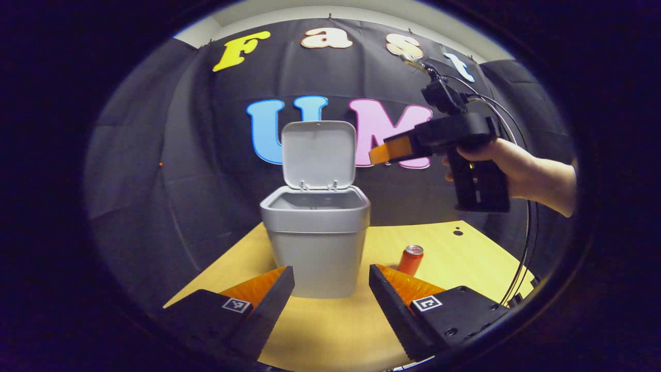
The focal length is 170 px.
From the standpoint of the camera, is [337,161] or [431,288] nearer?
[431,288]

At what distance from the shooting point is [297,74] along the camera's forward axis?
49.9 centimetres

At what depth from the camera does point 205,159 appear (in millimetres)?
608

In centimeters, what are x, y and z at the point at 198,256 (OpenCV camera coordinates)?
(-71.7, 39.9, 60.6)

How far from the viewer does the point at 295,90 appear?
1.721 ft

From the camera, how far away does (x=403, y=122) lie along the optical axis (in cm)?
56.7

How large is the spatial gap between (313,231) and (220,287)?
0.39 m

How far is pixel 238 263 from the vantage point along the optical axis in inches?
17.85

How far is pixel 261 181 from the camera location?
0.67 metres

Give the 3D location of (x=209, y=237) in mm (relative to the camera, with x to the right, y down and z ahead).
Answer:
(-655, 283, 686)

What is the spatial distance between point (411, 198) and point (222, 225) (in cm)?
99.4

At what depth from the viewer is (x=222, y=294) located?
7.3cm

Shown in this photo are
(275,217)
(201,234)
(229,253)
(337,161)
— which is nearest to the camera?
(275,217)

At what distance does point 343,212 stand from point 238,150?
59.3 centimetres

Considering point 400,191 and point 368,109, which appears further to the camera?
point 400,191

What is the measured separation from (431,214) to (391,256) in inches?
14.85

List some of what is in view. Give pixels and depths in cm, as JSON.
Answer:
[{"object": "orange pop can", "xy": [411, 260], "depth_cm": 38.3}, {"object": "wooden table", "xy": [454, 253], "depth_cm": 49.0}, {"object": "grey desktop bin", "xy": [315, 237], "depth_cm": 27.7}]

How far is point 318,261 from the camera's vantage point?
0.977ft
